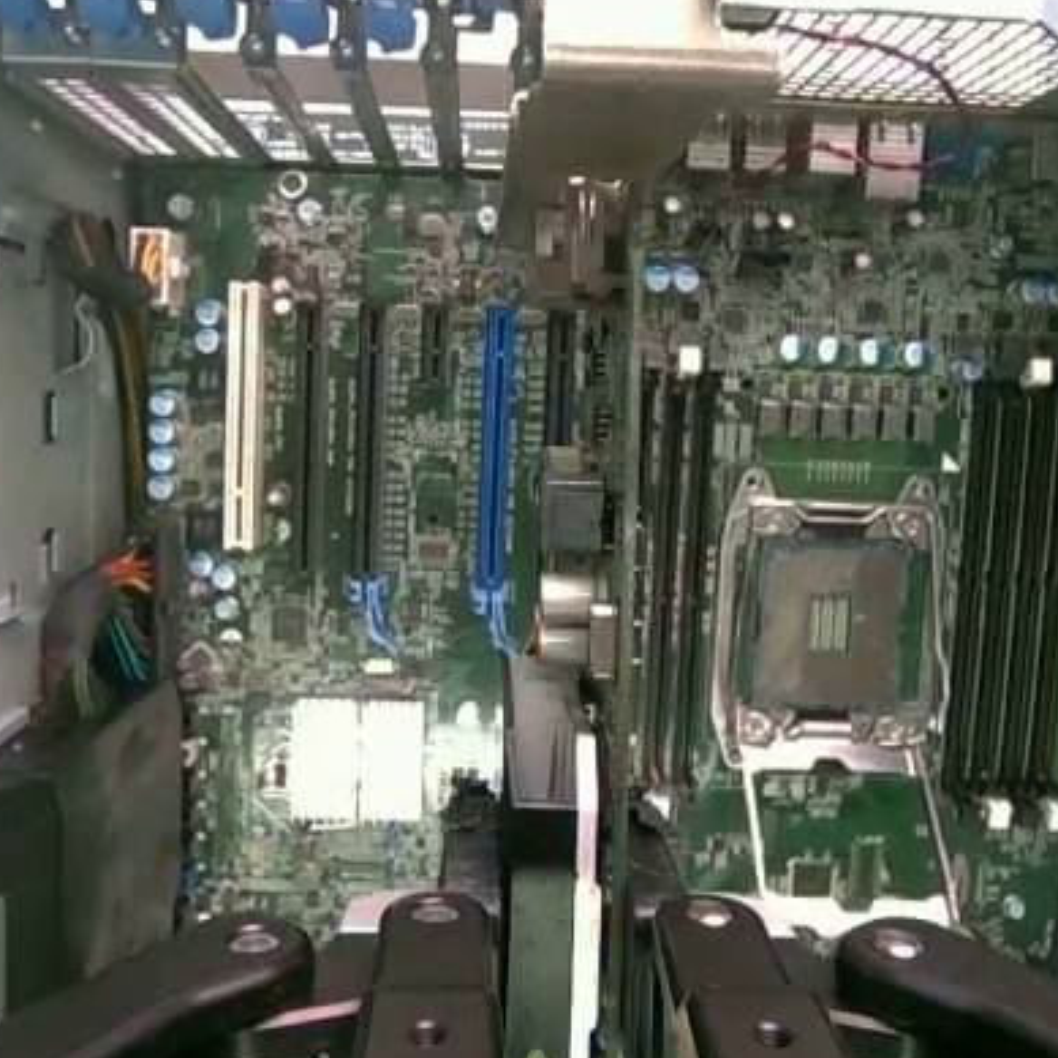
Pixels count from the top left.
The cpu socket measures 3.0 inches across.
The depth of the cpu socket is 14.3 inches.
